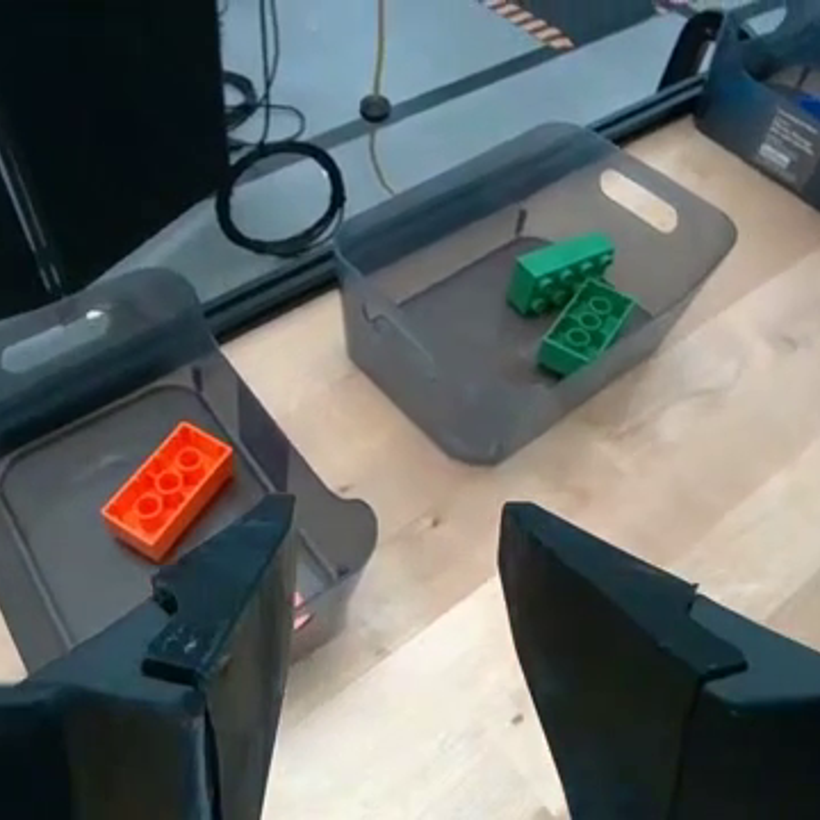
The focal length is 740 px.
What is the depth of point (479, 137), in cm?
201.0
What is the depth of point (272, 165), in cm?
184.3
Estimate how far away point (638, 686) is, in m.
0.067
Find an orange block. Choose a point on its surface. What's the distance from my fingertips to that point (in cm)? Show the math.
Where the fingertips would meet: pixel (398, 548), depth ≈ 11.0 cm
Orange block: pixel (167, 484), depth ≈ 36.9 cm
Forward = object depth − fingertip depth = 36.9 − 11.0 = 25.9 cm
Right of the fingertips ≈ -9.1 cm
Down from the fingertips ≈ 1.3 cm
Distance = √(forward² + right² + down²) = √(25.9² + (-9.1)² + 1.3²) = 27.5 cm
